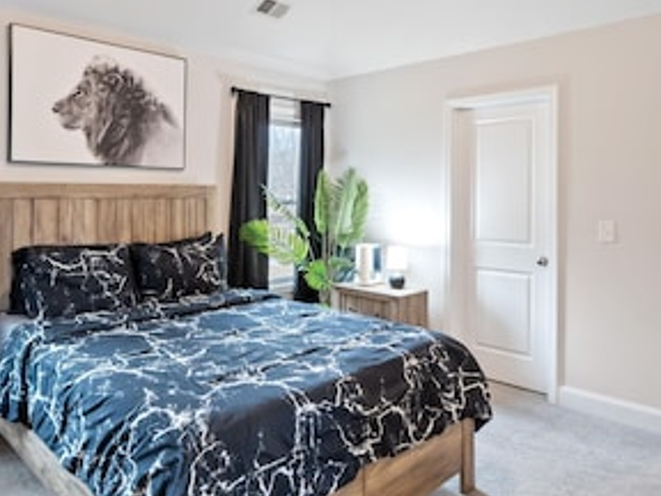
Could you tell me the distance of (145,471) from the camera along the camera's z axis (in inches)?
64.3

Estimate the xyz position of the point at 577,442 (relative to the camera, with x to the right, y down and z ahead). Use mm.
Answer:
(1344, 1048, 3298)

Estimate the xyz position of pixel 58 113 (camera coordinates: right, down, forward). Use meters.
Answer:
(-1.68, -0.83, 3.24)

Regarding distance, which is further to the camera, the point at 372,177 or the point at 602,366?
the point at 372,177

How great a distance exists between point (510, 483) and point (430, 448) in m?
0.60

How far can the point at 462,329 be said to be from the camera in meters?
4.40

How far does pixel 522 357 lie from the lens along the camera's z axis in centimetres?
414

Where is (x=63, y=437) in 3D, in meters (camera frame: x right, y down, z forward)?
(-0.99, 0.68, 2.05)

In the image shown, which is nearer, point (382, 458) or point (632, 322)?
point (382, 458)

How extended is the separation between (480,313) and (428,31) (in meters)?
2.15

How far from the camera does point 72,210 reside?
10.9 ft

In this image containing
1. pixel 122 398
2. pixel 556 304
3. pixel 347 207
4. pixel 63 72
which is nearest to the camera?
pixel 122 398

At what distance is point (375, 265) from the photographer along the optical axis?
15.1 feet

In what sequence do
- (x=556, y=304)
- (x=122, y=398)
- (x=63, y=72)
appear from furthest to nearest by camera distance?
(x=556, y=304)
(x=63, y=72)
(x=122, y=398)

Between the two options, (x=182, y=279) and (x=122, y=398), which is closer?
(x=122, y=398)

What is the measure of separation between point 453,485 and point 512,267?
185 centimetres

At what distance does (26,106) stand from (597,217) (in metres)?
3.56

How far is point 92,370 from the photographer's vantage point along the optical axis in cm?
212

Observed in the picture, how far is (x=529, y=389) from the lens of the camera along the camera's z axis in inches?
162

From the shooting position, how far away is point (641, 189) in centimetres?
344

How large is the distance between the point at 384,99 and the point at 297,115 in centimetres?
76

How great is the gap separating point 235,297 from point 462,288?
1861 mm

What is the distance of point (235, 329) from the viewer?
2.76m
